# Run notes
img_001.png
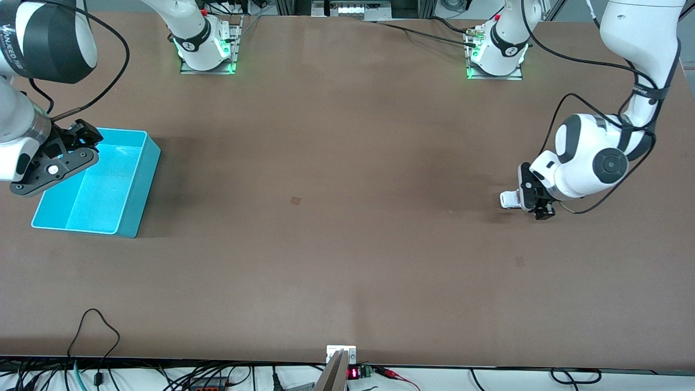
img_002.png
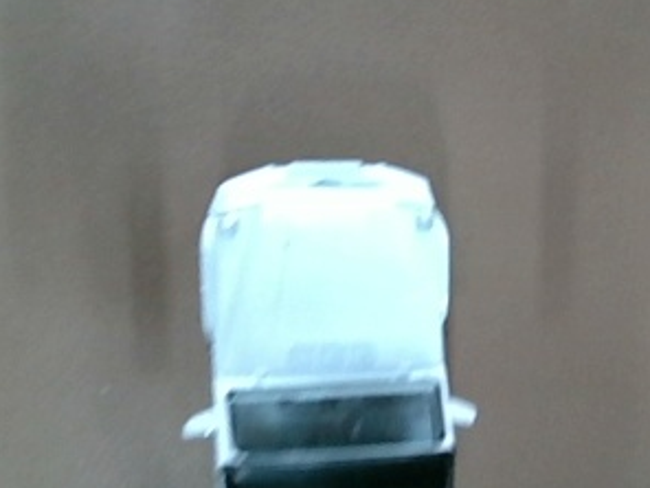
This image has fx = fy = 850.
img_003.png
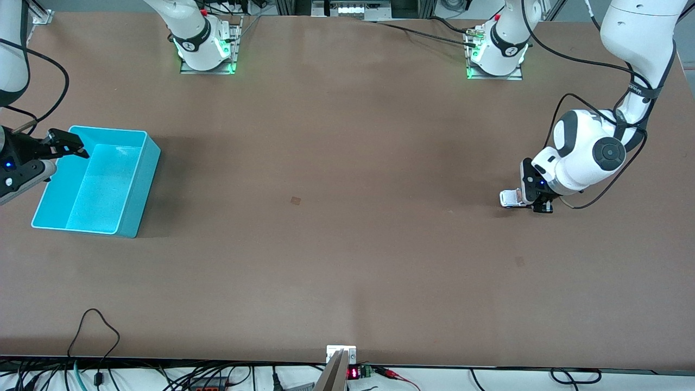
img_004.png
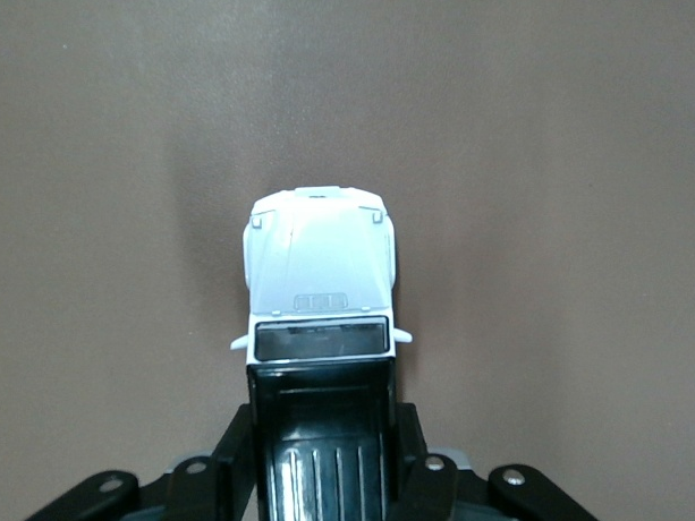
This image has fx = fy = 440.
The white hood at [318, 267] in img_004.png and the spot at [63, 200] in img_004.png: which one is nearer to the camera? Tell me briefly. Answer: The white hood at [318, 267] in img_004.png, I think.
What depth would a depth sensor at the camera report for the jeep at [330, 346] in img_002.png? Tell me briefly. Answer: Its depth is about 17.4 cm.
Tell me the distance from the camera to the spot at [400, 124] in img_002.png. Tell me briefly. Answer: I'd say 19.7 cm.
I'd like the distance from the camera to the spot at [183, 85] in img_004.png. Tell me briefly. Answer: Roughly 16.5 cm from the viewpoint.
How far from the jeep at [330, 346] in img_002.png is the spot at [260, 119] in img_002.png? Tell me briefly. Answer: I get 5.5 cm.
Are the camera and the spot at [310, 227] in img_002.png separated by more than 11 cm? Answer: yes
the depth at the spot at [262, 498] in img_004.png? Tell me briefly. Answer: It's about 13.1 cm away.
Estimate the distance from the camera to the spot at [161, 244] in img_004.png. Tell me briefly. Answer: Its depth is about 17.1 cm.
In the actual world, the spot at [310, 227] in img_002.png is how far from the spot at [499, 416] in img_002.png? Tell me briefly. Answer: Close to 7.5 cm.
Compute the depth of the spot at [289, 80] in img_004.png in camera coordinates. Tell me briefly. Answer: Roughly 16.6 cm.
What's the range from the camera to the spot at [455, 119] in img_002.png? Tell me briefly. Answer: Maybe 19.7 cm.
